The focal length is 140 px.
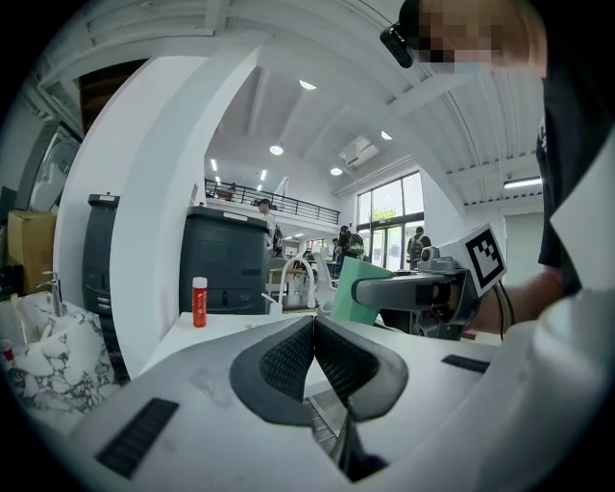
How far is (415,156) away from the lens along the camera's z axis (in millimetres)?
1572

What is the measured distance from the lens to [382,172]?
4723 mm

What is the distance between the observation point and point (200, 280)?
0.50 meters

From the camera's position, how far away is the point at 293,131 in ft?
13.88

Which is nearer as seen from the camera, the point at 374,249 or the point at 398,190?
the point at 398,190

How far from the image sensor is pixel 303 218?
6.32 meters

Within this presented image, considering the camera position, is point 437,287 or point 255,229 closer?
point 437,287

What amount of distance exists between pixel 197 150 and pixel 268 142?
228.17 inches

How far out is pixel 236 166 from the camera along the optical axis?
5.04m

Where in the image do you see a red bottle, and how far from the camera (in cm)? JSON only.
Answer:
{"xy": [199, 302], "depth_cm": 48.3}

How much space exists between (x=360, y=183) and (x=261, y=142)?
14.223 ft

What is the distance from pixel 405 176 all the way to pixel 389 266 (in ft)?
10.81

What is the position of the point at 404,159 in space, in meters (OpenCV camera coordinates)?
(3.063, -2.772, 3.811)

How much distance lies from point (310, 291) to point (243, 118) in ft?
19.29

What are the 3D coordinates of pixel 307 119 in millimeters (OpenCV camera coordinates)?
(-74, -3972, 3730)

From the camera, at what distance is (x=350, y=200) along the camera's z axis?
21.337ft

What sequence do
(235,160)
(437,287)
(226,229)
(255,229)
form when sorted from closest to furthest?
(437,287) → (226,229) → (255,229) → (235,160)

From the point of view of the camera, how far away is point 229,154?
184.32 inches
